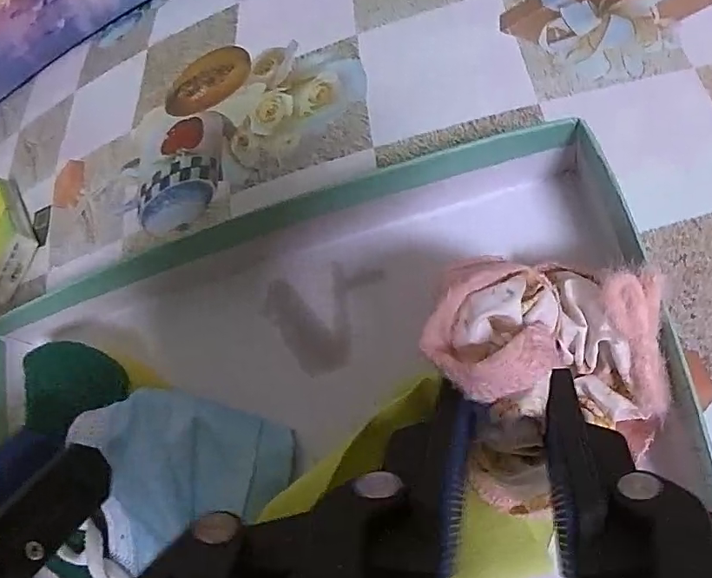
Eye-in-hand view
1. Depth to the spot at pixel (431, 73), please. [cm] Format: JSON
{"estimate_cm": 20.5}
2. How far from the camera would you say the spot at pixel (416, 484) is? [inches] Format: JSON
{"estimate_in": 3.4}
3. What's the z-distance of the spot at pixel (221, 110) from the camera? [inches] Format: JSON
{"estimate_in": 9.6}
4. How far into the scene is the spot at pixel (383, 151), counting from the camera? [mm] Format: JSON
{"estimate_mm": 203}
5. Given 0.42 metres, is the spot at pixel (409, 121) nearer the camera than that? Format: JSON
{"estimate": true}
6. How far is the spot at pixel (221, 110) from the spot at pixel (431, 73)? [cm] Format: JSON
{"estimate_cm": 10.4}
